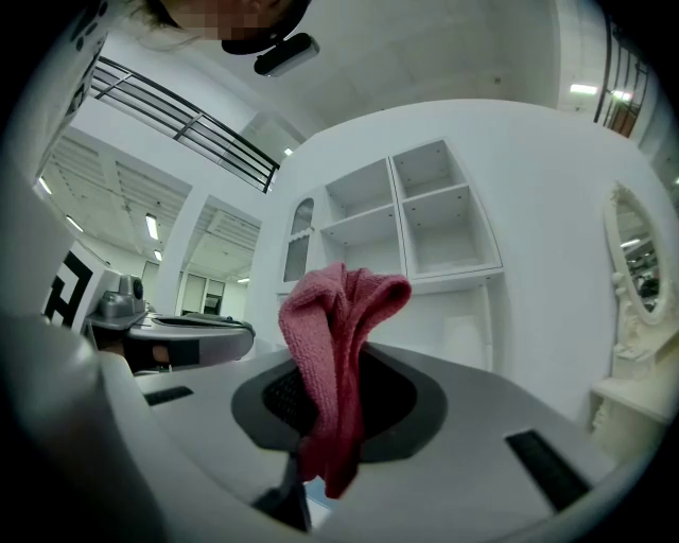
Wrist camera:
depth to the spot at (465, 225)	24.2 inches.
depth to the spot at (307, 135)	130.2 inches.
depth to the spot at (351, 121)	61.1 inches.
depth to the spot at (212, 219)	88.2 inches.
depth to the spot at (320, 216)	32.6 inches.
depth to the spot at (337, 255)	35.8 inches.
